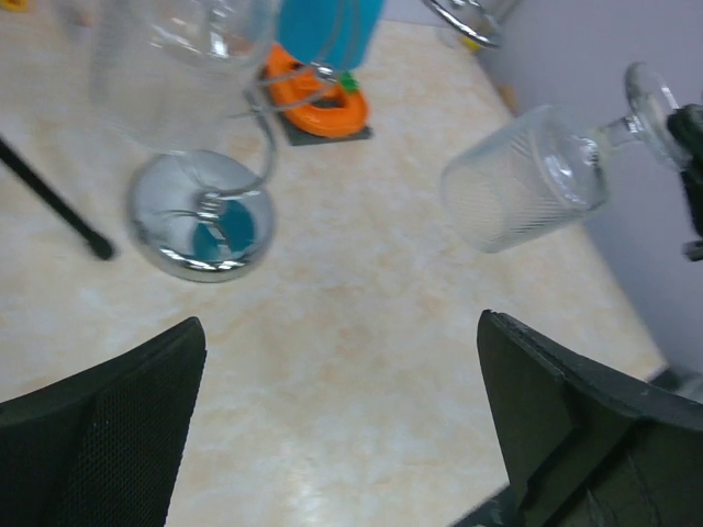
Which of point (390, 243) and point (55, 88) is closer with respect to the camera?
point (55, 88)

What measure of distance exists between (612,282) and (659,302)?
0.337 feet

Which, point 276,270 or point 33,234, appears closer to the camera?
point 33,234

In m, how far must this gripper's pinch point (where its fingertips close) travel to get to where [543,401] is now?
0.07

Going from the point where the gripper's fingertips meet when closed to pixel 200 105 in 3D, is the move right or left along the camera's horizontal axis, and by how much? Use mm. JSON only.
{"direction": "left", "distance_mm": 64}

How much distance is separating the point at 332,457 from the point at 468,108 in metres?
0.62

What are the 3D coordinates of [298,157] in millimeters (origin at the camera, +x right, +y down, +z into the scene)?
(-65, -129, 577)

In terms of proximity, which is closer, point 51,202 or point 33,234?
point 51,202

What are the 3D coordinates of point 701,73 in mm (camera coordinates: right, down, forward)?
(509, -277, 687)

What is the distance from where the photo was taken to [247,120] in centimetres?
56.7

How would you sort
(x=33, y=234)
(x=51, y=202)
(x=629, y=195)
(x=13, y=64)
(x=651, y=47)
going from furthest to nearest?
(x=629, y=195)
(x=651, y=47)
(x=13, y=64)
(x=33, y=234)
(x=51, y=202)

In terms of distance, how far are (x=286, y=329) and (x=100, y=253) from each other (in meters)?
0.18

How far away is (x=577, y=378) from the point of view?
0.09 m

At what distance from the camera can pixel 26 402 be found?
3.21 inches

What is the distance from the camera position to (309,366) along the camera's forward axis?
46.1cm

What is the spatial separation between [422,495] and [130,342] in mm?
304

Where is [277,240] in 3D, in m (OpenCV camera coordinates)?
(-0.080, -0.024, 0.509)

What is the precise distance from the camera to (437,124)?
29.22 inches

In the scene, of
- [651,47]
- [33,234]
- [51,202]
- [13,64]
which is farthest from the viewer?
[651,47]

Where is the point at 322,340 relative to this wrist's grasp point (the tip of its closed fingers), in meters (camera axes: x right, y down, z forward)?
(-0.028, 0.059, 0.330)

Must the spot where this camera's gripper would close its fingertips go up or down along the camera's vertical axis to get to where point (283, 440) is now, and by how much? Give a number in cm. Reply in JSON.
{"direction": "down", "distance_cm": 13.7}

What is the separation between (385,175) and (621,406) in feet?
1.88

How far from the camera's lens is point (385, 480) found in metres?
0.44

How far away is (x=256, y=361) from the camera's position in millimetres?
438

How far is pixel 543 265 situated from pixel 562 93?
354mm

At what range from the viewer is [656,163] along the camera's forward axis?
2.463ft

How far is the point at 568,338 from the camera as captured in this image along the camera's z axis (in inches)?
25.74
